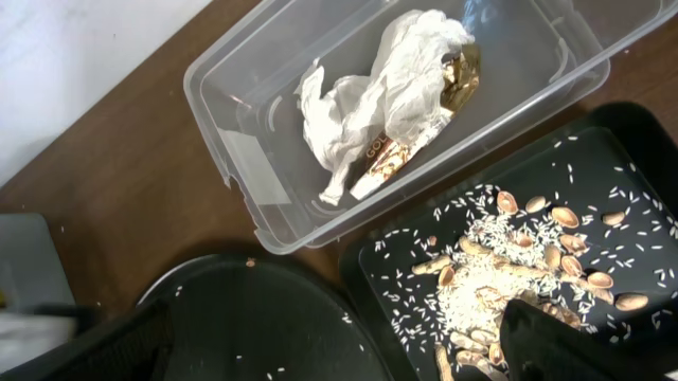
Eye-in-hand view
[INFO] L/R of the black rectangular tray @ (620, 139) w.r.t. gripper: Right
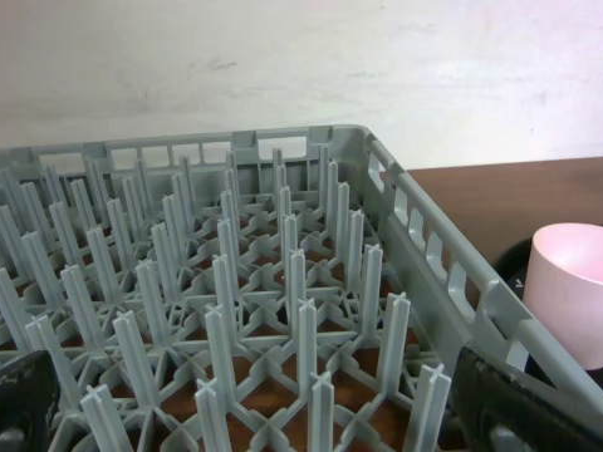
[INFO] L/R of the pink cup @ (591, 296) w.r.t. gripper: Right
